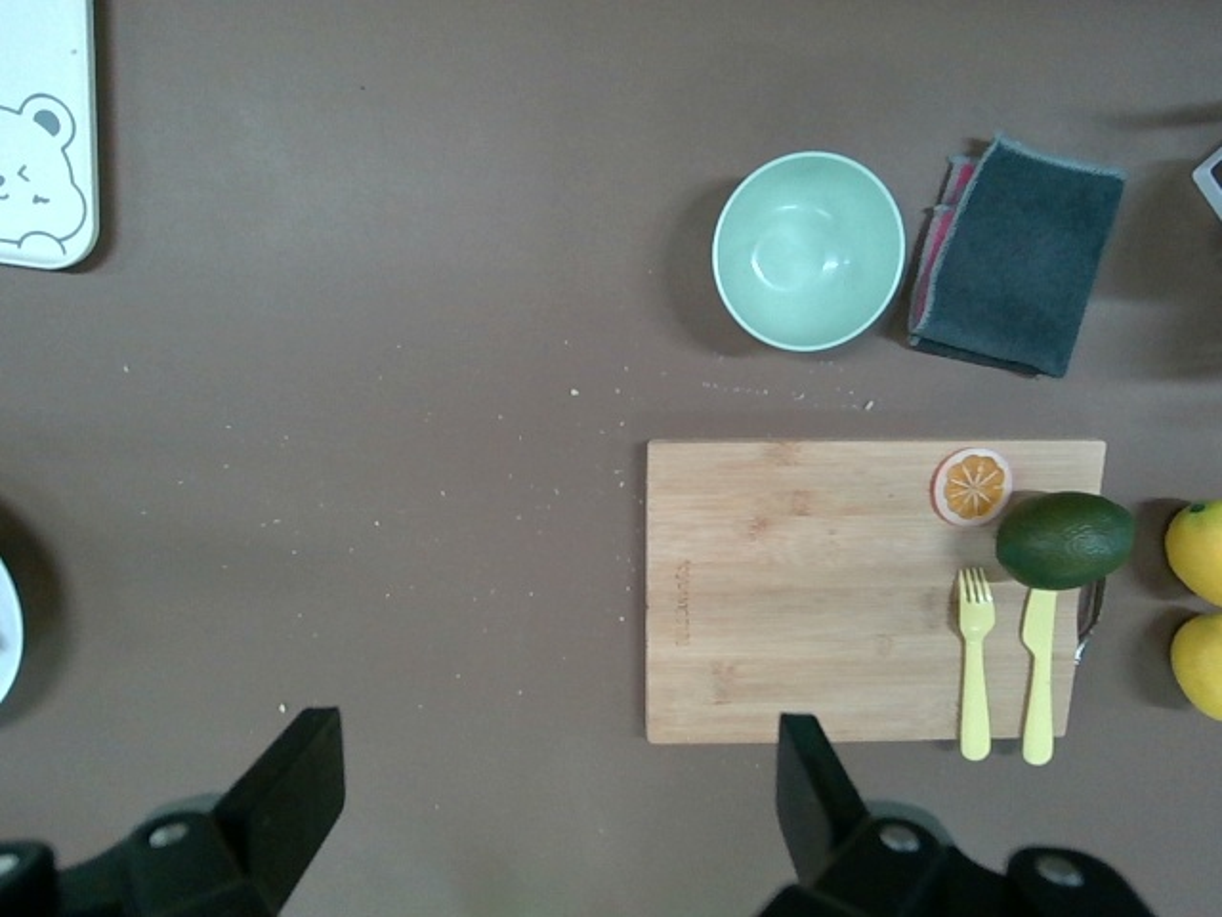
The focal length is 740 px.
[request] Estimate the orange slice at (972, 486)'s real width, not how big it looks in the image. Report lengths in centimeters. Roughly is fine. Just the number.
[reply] 6
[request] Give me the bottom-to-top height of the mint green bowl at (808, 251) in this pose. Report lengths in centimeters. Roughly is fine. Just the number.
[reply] 5
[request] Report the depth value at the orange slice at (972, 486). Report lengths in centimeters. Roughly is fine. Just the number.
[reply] 53
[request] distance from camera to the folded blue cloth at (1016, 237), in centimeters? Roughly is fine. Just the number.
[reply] 49
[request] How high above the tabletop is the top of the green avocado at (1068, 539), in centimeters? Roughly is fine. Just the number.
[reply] 8
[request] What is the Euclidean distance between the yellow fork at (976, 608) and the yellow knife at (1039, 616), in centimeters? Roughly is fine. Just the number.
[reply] 5
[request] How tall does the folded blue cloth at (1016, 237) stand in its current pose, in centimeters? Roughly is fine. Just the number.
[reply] 2
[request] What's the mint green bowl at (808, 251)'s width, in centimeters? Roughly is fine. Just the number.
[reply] 12
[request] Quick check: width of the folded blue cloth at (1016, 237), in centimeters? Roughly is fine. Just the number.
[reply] 12
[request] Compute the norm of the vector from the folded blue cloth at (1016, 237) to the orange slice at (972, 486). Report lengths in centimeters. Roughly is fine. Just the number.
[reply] 17
